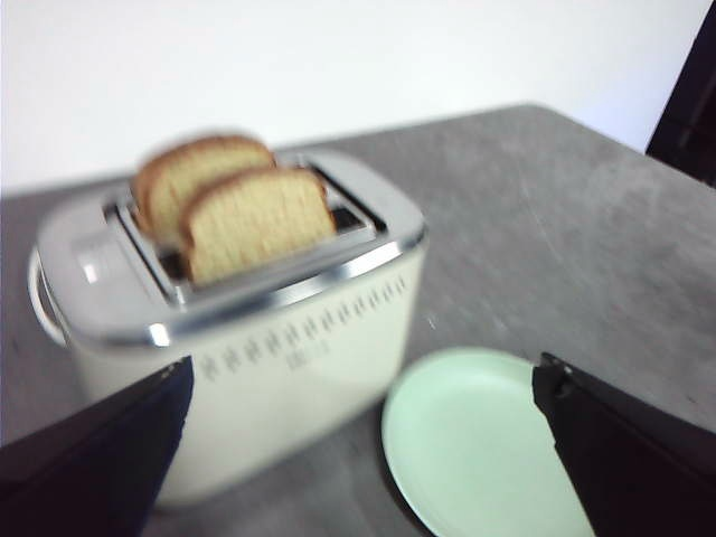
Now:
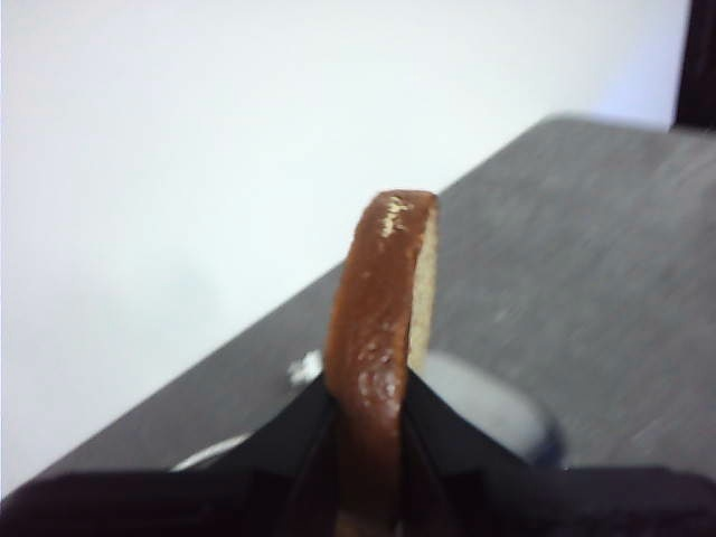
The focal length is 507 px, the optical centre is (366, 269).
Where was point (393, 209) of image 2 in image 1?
moved
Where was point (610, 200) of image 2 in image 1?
[550, 174]
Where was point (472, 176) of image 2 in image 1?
[446, 120]
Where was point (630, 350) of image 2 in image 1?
[514, 272]
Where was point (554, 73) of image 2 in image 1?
[549, 63]
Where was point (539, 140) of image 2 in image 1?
[514, 115]
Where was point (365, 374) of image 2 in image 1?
moved
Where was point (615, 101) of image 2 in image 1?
[593, 120]
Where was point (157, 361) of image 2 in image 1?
[101, 147]
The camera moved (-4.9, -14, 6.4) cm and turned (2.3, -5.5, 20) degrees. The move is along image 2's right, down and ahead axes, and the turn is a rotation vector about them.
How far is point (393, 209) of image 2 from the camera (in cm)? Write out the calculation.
Match in image 1: it moved, so can't triangulate
Depth by eye ≈ 11.8 cm
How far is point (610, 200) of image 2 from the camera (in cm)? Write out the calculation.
Match in image 1: (550, 174)
Lens distortion: small
Corrected for the turn = (550, 174) rotated by (-2.3, 5.5, -20) degrees = (562, 124)
Parallax in y = 124 - 200 = -76 px
Pixels from centre = 124 - 269 = -145 px
Depth = (focal length · move down - pixels from centre · move ahead) / parallax = (507 · (-14) - (-145) · 6.4) / (-76) = (-7098 - (-928)) / (-76) = -6170 / (-76) = 81.2 cm
